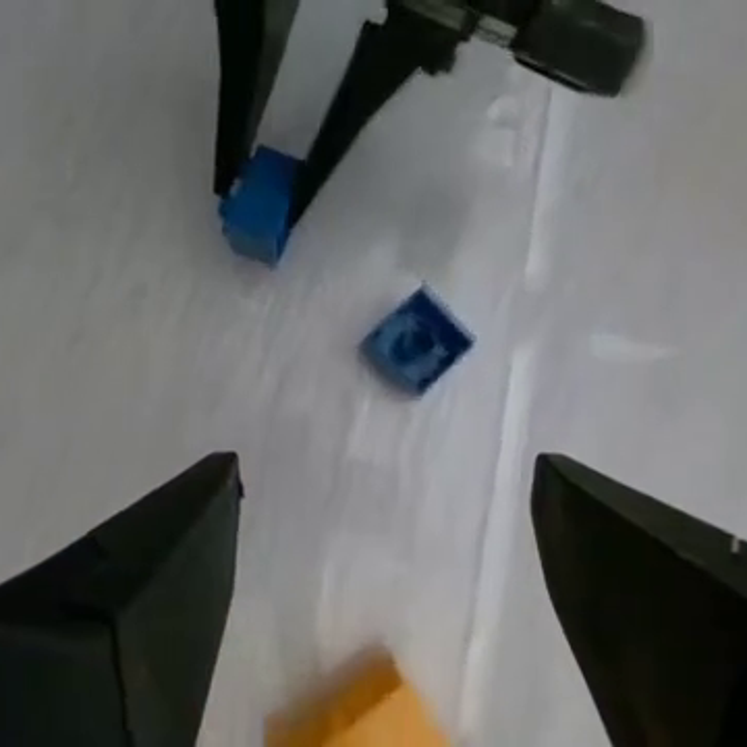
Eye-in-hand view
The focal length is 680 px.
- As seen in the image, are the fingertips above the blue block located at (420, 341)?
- no
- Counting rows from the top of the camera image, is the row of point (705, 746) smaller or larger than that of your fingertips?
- larger
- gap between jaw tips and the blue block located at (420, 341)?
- 6.7 inches
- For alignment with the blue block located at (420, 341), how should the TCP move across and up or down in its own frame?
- right: 1.2 inches, down: 1.1 inches
